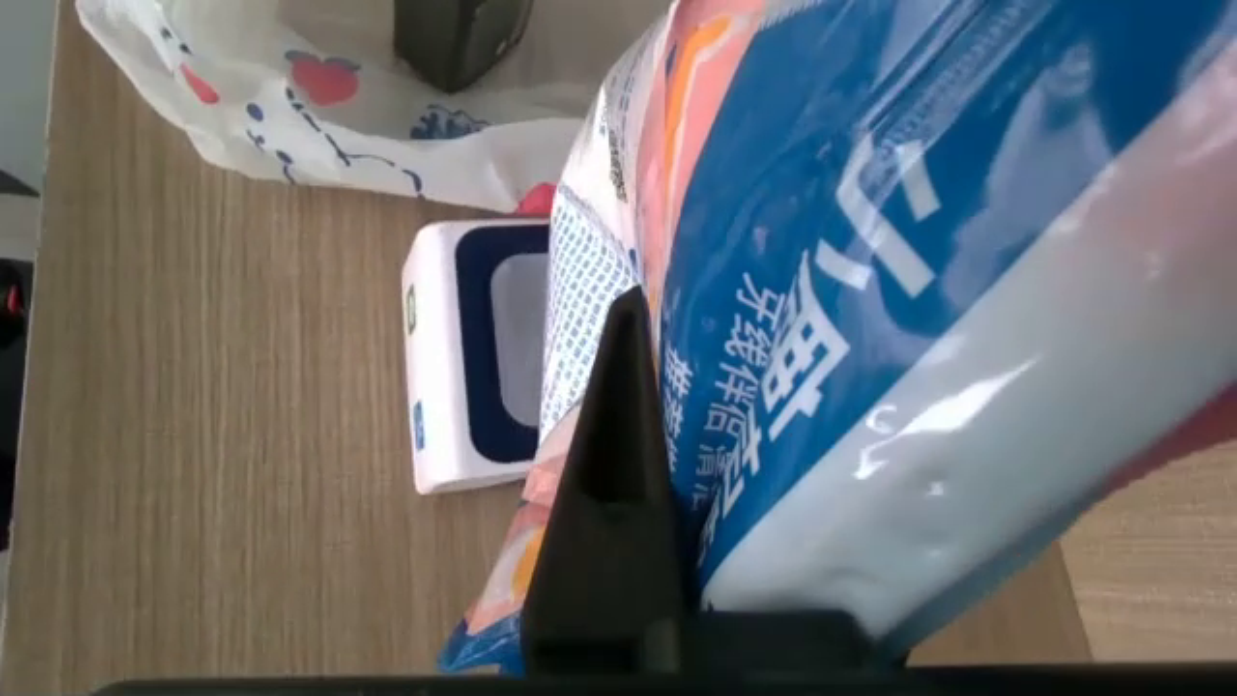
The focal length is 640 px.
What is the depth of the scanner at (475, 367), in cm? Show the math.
True span ≈ 9.2 cm
Endpoints: (475, 221), (475, 488)
Span in pixels = 488 − 221 = 267 px
Distance from the camera = focal length × true span ÷ span in pixels = 640 × 9.2 ÷ 267 = 22.1 cm
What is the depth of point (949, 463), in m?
0.051
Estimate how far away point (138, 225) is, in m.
0.240
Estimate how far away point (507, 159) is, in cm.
21.7
